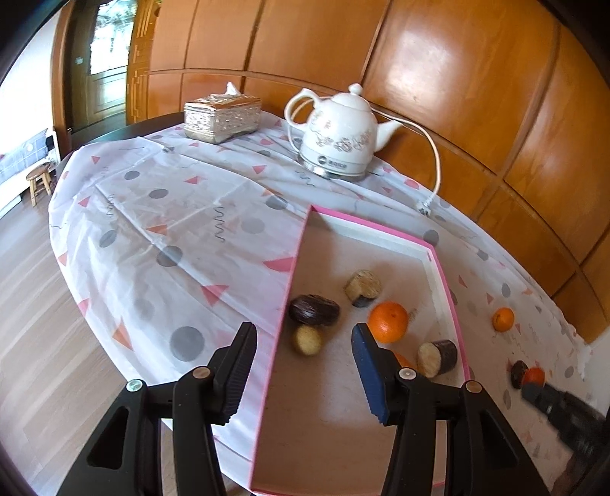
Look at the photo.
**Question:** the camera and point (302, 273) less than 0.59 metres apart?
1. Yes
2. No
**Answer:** 1

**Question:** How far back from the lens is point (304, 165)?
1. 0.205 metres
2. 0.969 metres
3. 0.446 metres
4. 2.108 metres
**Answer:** 3

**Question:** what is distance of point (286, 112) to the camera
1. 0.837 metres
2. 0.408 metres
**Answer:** 2

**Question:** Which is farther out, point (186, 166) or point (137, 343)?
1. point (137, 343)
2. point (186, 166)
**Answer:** 2

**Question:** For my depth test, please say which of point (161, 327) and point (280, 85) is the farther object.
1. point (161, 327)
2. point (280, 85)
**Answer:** 2

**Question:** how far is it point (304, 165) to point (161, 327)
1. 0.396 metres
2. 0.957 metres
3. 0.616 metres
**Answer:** 1

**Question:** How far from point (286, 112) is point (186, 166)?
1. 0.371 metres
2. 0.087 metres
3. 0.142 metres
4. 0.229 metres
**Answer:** 4

